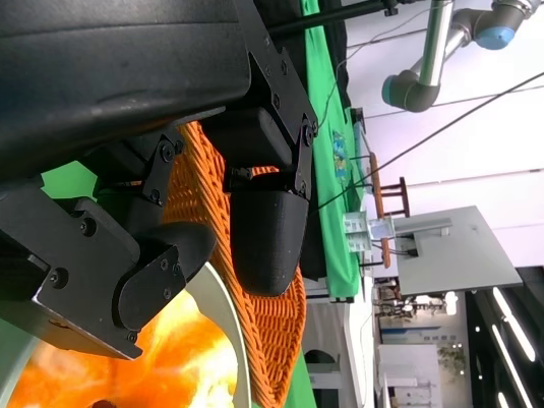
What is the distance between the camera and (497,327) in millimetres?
4725

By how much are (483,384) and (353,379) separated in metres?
4.643

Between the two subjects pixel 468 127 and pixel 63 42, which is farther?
pixel 468 127

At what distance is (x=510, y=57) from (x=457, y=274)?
98.0cm

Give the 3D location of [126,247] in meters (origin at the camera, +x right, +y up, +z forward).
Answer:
(-0.035, -0.010, 0.094)

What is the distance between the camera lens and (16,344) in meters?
0.119

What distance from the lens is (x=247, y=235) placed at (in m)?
0.130

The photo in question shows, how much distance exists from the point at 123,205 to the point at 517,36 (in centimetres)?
189.4

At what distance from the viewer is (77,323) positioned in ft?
0.261

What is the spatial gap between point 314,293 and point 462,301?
14.107 ft

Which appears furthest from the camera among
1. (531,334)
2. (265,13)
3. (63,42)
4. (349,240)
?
(531,334)

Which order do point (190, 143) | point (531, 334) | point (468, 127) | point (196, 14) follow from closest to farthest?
point (196, 14) → point (190, 143) → point (468, 127) → point (531, 334)

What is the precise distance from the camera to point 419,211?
6.417 ft

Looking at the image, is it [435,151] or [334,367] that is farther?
[435,151]

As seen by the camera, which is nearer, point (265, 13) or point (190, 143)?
point (190, 143)

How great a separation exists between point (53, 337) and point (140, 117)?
0.055m

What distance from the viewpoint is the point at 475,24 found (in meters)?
1.410

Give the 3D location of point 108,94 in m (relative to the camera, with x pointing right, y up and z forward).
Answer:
(-0.026, 0.017, 0.062)

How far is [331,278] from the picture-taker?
99.6 cm

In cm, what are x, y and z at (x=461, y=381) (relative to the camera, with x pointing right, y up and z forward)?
(226.8, -212.2, 479.9)

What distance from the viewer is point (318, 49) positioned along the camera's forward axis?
916mm

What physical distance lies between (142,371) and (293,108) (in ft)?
0.357

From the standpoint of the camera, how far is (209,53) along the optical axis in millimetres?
81
